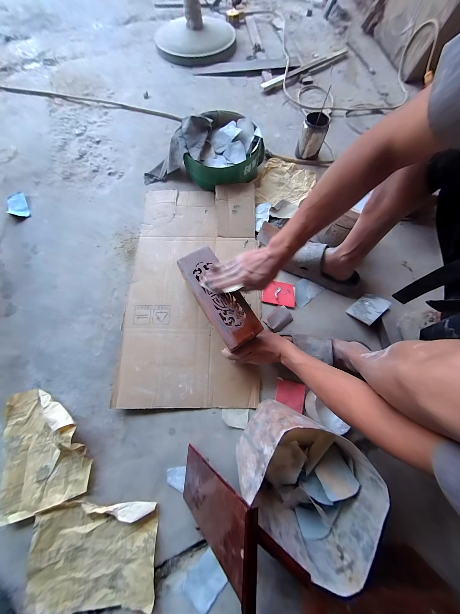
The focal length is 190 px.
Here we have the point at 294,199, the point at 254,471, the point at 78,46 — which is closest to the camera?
the point at 254,471

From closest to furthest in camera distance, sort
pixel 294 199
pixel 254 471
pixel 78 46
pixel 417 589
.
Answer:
pixel 254 471 → pixel 417 589 → pixel 294 199 → pixel 78 46

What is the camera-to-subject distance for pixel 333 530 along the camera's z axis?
0.37 meters

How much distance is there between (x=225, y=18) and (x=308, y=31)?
41.3cm

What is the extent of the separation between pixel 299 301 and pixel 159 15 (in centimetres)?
172.3

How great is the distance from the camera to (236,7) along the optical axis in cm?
104.6

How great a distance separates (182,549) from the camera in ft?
1.45

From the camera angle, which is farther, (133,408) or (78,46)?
(78,46)

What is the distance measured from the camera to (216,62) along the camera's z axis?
2.948 ft

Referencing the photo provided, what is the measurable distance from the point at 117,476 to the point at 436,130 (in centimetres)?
81.8

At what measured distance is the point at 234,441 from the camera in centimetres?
51.1

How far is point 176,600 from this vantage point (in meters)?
0.41

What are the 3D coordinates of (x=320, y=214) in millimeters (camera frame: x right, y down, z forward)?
(163, -167, 351)

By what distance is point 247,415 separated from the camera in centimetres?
51.1

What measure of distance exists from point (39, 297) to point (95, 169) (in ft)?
1.72

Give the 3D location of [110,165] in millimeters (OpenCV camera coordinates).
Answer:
(-461, -546, 748)

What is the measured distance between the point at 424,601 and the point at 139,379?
0.71m

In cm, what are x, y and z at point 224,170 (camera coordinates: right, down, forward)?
(-1.7, -43.8, 62.2)

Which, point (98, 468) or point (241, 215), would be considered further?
point (241, 215)

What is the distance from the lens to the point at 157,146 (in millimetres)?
775

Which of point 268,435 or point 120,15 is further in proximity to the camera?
point 120,15

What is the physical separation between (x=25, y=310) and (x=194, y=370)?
53.1 cm

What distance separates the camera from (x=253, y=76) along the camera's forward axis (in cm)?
88.3
